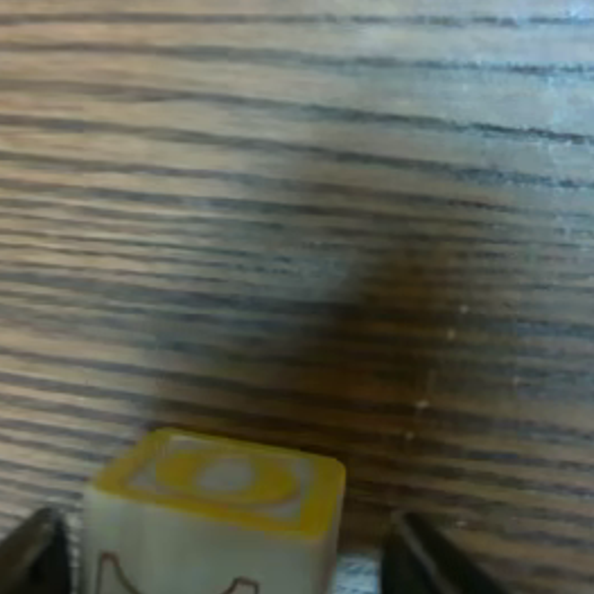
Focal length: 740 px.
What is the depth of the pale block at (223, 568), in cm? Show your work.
Physical size ~ 2.9 cm
Edge pixels: (82, 557), (330, 578)
Size in the image = sqrt((330 - 82)**2 + (578 - 557)**2) = 249 px
Depth = focal length * physical size / size in the image = 740 * 2.9 / 249 = 8.6 cm
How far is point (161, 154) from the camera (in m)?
0.114
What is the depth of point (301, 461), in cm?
10.8
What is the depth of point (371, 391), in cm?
10.9
